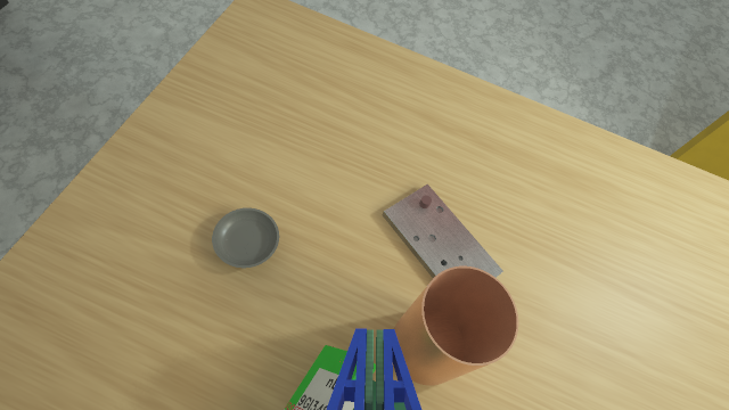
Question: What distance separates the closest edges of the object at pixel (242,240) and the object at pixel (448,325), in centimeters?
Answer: 16.6

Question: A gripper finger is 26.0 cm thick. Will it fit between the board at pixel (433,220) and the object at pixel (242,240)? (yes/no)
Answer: No.

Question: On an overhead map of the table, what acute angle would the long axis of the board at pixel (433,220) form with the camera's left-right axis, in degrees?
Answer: 53

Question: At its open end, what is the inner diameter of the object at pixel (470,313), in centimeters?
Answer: 8.4

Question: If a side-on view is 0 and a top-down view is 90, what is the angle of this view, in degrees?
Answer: 61

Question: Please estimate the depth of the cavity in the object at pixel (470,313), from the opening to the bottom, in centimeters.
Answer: 14.0

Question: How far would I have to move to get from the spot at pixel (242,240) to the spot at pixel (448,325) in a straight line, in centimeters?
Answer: 26.6

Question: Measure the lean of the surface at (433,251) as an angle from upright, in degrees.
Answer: 90

